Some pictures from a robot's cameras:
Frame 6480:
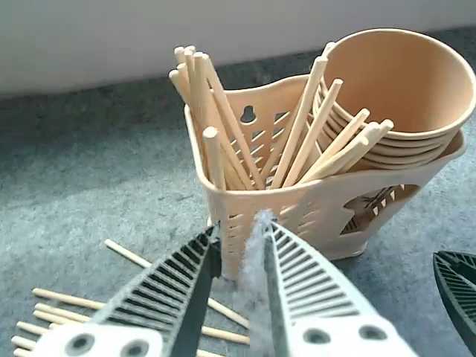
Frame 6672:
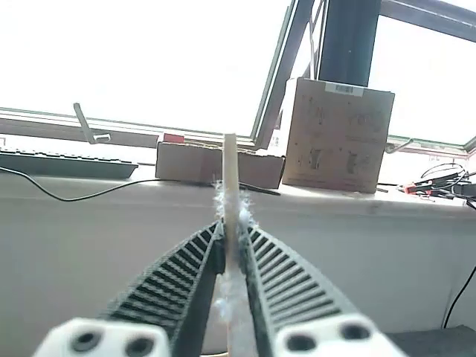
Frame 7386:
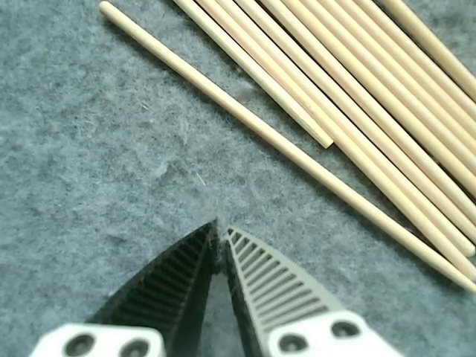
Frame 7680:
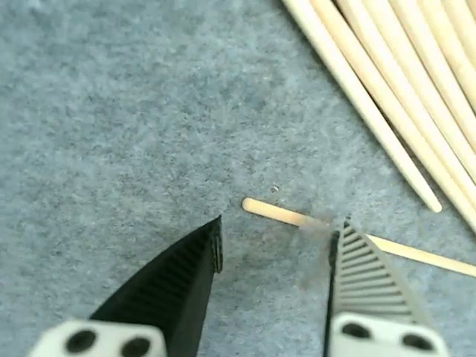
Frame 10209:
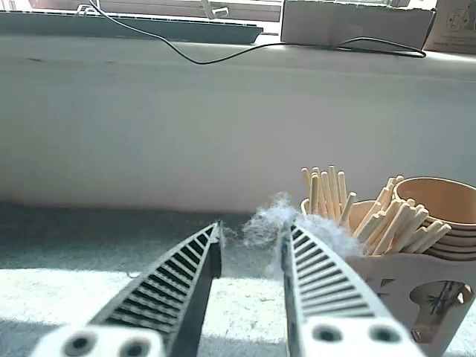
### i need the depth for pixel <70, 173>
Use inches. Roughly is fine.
22 inches

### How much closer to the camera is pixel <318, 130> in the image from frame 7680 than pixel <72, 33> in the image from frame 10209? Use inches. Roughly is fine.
12 inches

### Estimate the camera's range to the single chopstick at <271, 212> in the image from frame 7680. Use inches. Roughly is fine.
6 inches

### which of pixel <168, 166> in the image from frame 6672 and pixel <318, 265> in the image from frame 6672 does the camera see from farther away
pixel <318, 265> in the image from frame 6672

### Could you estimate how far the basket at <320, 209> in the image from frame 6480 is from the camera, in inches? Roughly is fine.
8 inches

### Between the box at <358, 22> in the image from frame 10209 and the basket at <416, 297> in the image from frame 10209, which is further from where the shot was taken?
the box

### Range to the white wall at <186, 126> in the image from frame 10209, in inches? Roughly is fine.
20 inches

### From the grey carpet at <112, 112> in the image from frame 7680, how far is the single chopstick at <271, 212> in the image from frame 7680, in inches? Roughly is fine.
3 inches

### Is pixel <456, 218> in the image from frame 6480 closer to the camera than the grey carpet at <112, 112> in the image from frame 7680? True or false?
false

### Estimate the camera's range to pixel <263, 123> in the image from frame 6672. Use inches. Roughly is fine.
33 inches

